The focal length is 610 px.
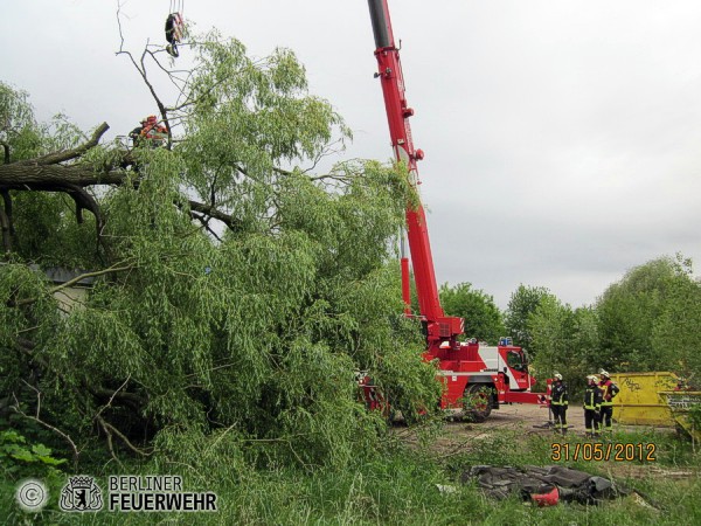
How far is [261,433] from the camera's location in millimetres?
7699

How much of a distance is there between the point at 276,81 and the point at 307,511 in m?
6.24

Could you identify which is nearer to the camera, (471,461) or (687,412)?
(471,461)

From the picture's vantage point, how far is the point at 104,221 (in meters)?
8.50

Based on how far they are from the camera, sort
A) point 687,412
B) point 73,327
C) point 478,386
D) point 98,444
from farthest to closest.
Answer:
point 478,386 → point 687,412 → point 98,444 → point 73,327

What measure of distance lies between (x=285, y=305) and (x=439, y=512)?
295cm

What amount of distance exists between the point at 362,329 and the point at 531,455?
3.36m

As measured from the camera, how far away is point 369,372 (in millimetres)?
8789

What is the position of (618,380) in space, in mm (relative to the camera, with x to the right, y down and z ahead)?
(6717, 2942, 15234)

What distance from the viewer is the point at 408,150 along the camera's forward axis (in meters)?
12.6

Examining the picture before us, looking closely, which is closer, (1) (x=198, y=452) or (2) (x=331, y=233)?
(1) (x=198, y=452)

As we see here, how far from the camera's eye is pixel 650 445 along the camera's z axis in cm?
1000

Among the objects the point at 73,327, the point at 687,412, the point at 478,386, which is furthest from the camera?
the point at 478,386

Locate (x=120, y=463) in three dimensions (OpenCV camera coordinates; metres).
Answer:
(-2.57, 2.24, 6.80)

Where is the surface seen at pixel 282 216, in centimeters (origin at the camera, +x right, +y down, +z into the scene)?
(-96, -65, 850)

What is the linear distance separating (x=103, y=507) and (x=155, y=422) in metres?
1.73

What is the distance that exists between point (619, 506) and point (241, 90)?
7228 millimetres

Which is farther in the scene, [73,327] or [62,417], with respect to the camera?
[62,417]

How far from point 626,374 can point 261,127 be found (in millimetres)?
11321

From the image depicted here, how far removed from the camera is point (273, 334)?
24.2 feet

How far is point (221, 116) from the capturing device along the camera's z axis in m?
8.41

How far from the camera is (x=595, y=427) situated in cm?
1250

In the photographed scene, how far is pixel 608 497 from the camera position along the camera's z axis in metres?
7.05
